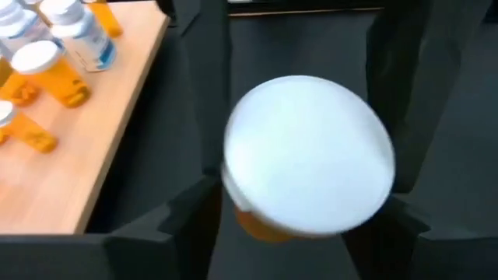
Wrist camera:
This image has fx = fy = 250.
(1) Placing cropped thumbnails of the white cap located at (308, 172) and the orange bottle located at (19, 127) side by side in their original left-to-right order, which would be at the right end, the white cap located at (308, 172) or the orange bottle located at (19, 127)?
Solution: The white cap.
(2) If someone looks at this photo as it is, which side, left or right, should they search for the orange bottle located at (19, 127)?
Solution: Left.
